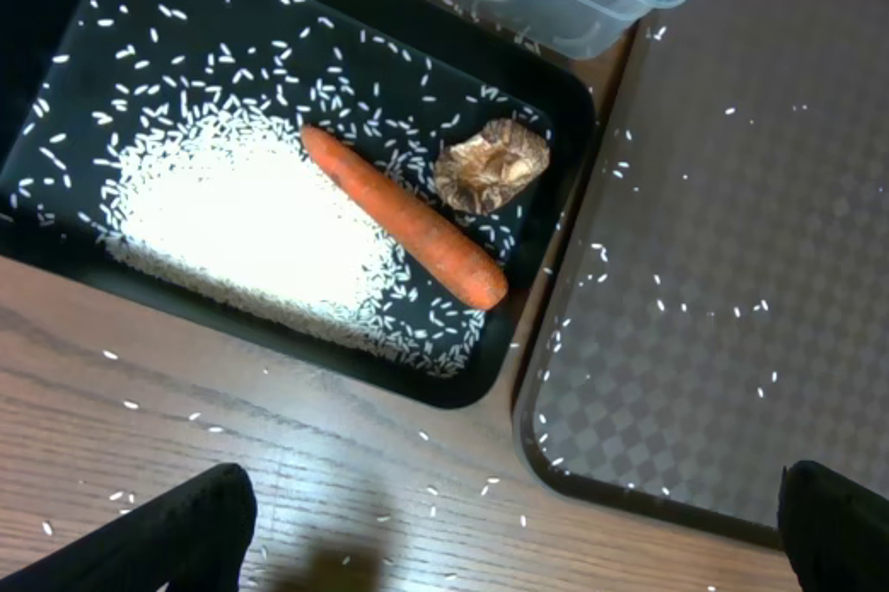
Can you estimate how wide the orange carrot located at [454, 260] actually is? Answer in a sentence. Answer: The real width of the orange carrot located at [454, 260] is roughly 2.2 cm.
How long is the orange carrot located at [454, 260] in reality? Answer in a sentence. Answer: The span of the orange carrot located at [454, 260] along its longest direction is 13.2 cm.
